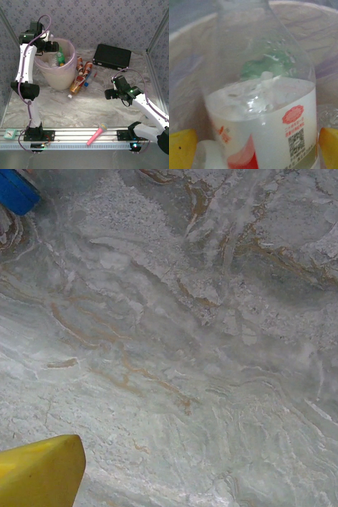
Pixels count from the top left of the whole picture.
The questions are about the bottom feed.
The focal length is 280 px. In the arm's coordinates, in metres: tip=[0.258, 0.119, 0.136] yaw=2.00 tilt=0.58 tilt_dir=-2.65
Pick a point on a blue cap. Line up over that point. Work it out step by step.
Blue cap: at (10, 189)
Going straight down, the gripper lands at: (218, 409)
Offset right in the picture ~ -0.144 m
Offset up in the picture ~ 0.158 m
Picture right, in the arm's axes = (cos(yaw), sin(yaw)) = (cos(2.00), sin(2.00)) = (-0.416, 0.909)
Picture up, in the arm's axes = (-sin(yaw), cos(yaw)) = (-0.909, -0.416)
Move = offset right * picture right + offset up * picture up = -0.144 * (-0.416, 0.909) + 0.158 * (-0.909, -0.416) = (-0.084, -0.197) m
New position = tip + move = (0.258, 0.119) + (-0.084, -0.197) = (0.174, -0.078) m
Distance to move = sqrt((-0.084)**2 + (-0.197)**2) = 0.214 m
Lined up to begin with (within 0.02 m)? 0.214 >= 0.02, so no
